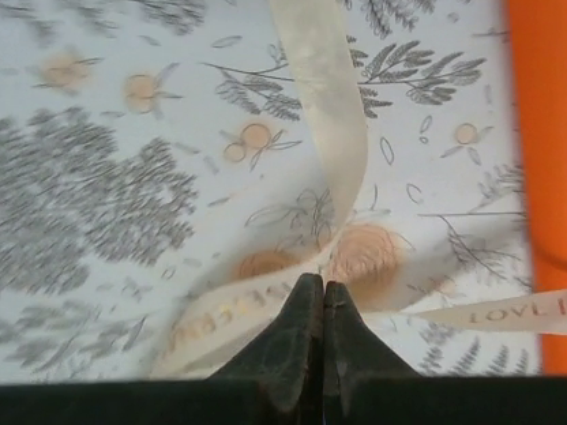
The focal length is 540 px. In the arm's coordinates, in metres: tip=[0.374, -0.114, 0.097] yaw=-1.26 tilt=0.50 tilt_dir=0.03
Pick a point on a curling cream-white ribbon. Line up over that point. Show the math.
Curling cream-white ribbon: pixel (213, 328)
Spot straight below the gripper: (294, 186)
Error right in the picture ≈ -0.041 m
Error up in the picture ≈ -0.069 m
Picture right, in the arm's axes = (cos(yaw), sin(yaw)) = (cos(-1.26), sin(-1.26)) = (0.306, -0.952)
Picture up, in the arm's axes = (-sin(yaw), cos(yaw)) = (0.952, 0.306)
Move = error right × picture right + error up × picture up = -0.041 × (0.306, -0.952) + (-0.069) × (0.952, 0.306) = (-0.078, 0.018) m
Target = tip + move = (0.374, -0.114) + (-0.078, 0.018) = (0.296, -0.096) m
Length of the move = √((-0.078)² + 0.018²) = 0.080 m
Lined up to begin with (within 0.02 m)? 0.080 ≥ 0.02, so no
